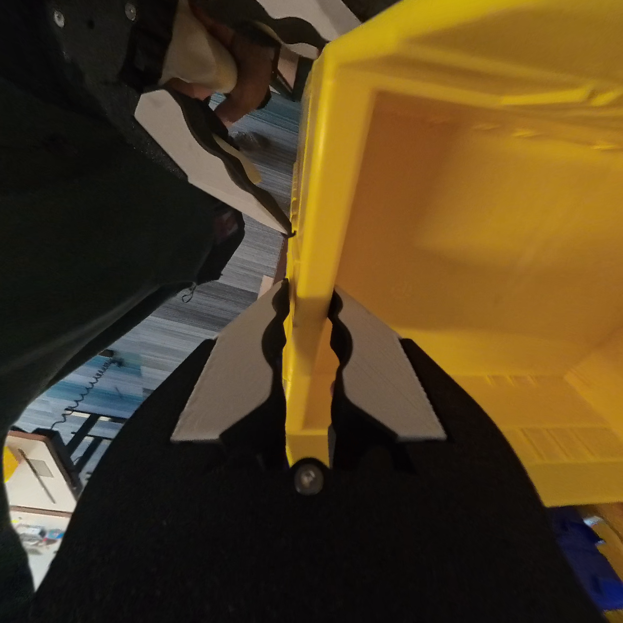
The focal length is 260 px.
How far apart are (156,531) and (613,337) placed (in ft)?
1.13

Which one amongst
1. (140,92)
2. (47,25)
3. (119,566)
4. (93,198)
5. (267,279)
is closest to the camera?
(119,566)

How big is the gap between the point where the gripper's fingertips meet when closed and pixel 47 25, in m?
0.28

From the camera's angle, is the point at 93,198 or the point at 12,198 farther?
the point at 93,198

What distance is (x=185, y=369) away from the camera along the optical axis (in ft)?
0.27

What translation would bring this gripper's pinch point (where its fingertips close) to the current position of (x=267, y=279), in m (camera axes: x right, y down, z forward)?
(-0.222, -0.148, 1.177)

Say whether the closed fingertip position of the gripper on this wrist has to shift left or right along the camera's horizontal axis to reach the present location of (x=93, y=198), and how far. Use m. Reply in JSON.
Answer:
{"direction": "left", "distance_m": 0.236}

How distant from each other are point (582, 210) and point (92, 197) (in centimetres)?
43.1

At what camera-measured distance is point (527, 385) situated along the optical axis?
0.25 m

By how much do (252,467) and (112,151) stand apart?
0.39 meters

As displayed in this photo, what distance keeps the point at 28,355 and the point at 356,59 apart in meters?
0.37

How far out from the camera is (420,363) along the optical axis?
84mm

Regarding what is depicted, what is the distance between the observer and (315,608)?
0.123ft

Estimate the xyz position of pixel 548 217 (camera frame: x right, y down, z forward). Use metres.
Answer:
(0.156, -0.062, 0.172)

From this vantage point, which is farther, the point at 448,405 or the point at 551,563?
the point at 448,405

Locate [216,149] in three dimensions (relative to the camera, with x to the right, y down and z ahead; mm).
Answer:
(-50, -86, 139)

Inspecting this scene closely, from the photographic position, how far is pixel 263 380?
7.8 cm

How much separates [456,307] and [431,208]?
8.5cm

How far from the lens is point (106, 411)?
2.71 metres

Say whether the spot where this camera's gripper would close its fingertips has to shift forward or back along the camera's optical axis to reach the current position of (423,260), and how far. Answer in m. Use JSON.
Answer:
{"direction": "forward", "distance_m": 0.031}

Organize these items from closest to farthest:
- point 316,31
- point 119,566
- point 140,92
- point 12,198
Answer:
1. point 119,566
2. point 316,31
3. point 140,92
4. point 12,198

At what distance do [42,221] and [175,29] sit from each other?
8.80 inches

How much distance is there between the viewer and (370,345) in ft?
0.30

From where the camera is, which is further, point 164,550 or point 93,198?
point 93,198

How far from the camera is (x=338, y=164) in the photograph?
0.296ft

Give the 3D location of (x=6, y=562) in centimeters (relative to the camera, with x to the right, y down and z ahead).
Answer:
(-27.3, 22.5, 23.4)

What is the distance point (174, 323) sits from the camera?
6.637ft
